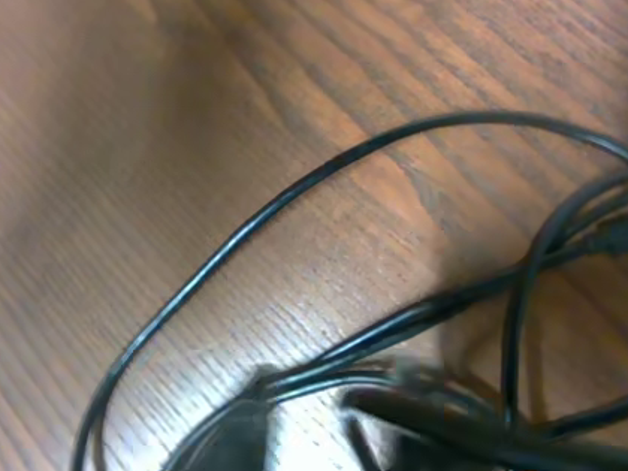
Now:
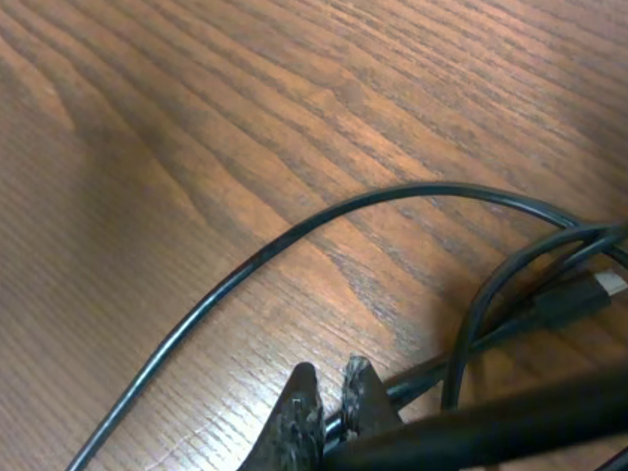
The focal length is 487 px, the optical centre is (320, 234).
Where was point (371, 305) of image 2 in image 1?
[438, 219]
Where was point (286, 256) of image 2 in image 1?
[360, 165]
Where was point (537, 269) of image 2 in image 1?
[604, 200]
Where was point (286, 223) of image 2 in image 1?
[363, 133]
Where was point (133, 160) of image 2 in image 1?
[215, 58]
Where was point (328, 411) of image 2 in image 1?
[386, 313]
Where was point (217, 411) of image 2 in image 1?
[279, 302]
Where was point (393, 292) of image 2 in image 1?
[462, 209]
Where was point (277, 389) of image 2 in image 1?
[339, 288]
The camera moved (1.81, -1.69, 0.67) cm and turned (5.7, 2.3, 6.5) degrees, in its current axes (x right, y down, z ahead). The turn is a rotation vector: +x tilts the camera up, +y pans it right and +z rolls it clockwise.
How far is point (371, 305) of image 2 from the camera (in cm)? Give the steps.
In image 1: (438, 219)
Lens distortion: small
Corrected for the turn = (438, 219) rotated by (-5.7, -2.3, -6.5) degrees = (418, 255)
Shift in y = 255 − 305 = -50 px
Pixels from centre = 255 − 234 = 21 px
Depth = (focal length × move down − pixels from centre × move ahead) / shift = (487 × (-1.69) − 21 × 0.67) / (-50) = (-823.03 − 14.07) / (-50) = -837.1 / (-50) = 16.7 cm
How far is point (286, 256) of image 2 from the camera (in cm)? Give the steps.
In image 1: (360, 165)
Lens distortion: small
Corrected for the turn = (360, 165) rotated by (-5.7, -2.3, -6.5) degrees = (335, 211)
Shift in x = 335 − 286 = 49 px
Pixels from centre = 335 − 320 = 15 px
Depth = (focal length × move right − pixels from centre × move ahead) / shift = (487 × 1.81 − 15 × 0.67) / 49 = (881.47 − 10.05) / 49 = 871.42 / 49 = 17.8 cm
